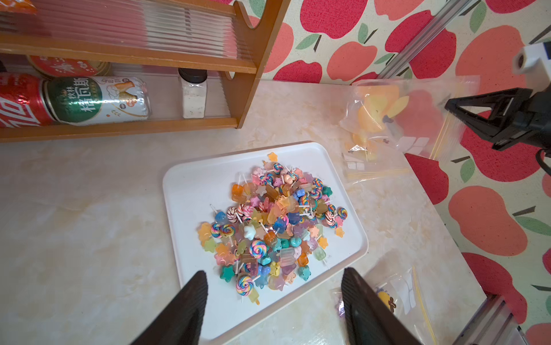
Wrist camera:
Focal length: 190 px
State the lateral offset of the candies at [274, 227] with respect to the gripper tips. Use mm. Right: 5mm
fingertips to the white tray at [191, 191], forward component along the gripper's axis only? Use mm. 228mm
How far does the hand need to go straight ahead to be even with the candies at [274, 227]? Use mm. 199mm
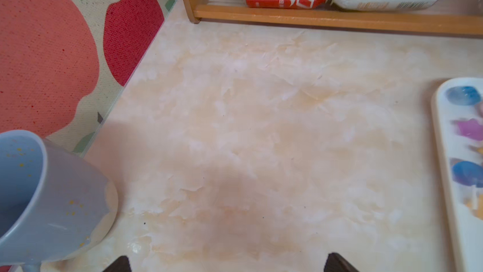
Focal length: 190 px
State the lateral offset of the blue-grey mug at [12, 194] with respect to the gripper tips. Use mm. Left: 196mm
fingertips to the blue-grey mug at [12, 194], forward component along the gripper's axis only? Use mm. 81mm
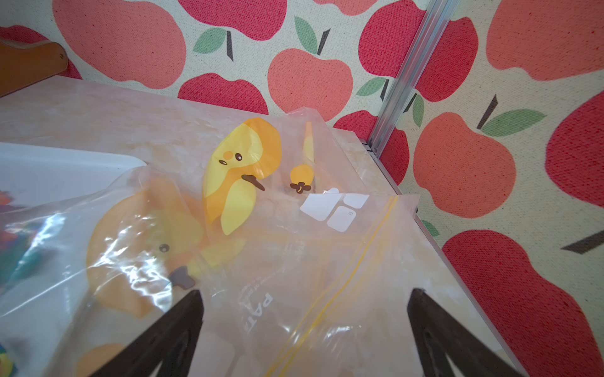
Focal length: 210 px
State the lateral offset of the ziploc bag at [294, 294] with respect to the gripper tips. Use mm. Left: 9mm
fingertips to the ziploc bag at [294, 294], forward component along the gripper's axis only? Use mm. 63mm
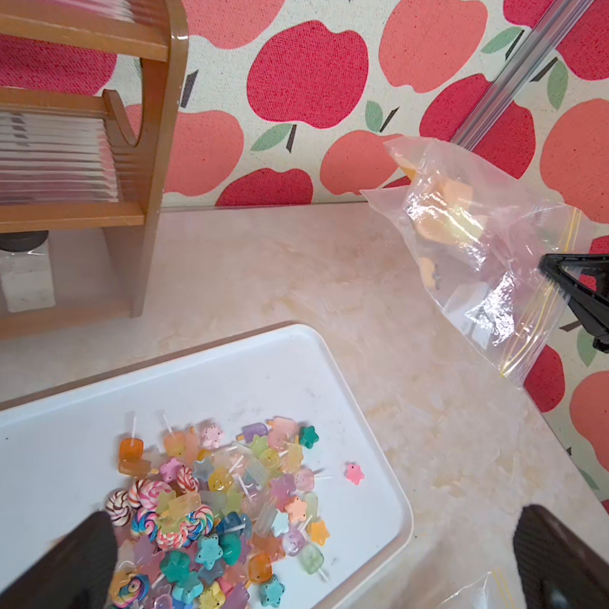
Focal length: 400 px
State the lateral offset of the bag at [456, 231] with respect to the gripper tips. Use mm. Right: 132mm
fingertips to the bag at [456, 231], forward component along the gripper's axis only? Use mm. 284mm
